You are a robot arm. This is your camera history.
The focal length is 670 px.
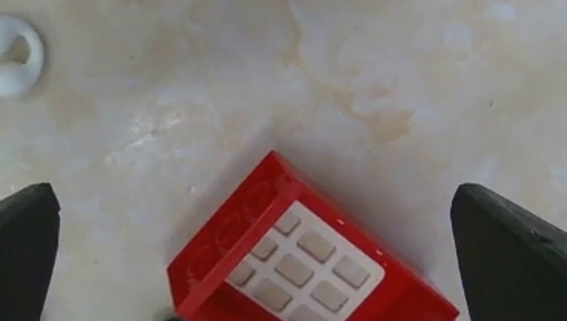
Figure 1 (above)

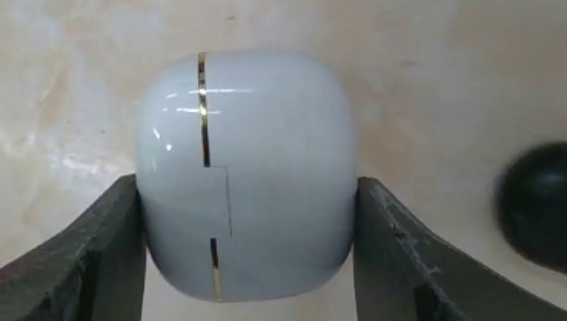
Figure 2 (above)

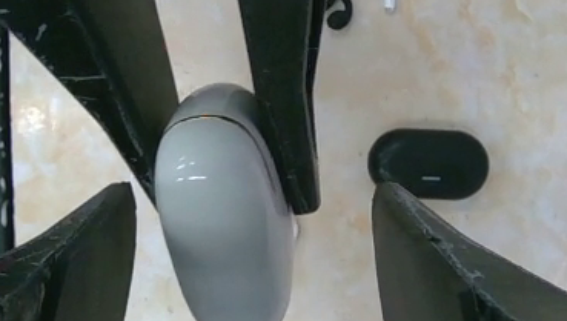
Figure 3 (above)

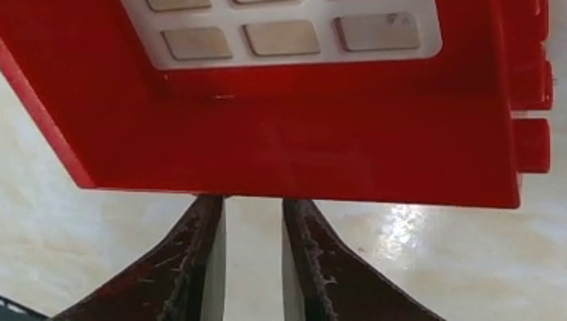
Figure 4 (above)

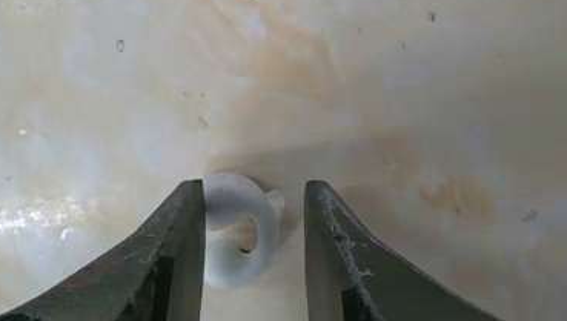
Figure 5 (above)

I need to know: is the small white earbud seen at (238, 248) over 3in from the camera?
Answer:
Yes.
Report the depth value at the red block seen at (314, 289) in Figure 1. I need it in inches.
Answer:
11.3in.
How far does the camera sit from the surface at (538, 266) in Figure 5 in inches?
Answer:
5.9in.
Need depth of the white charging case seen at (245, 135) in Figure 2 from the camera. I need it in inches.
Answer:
5.0in.
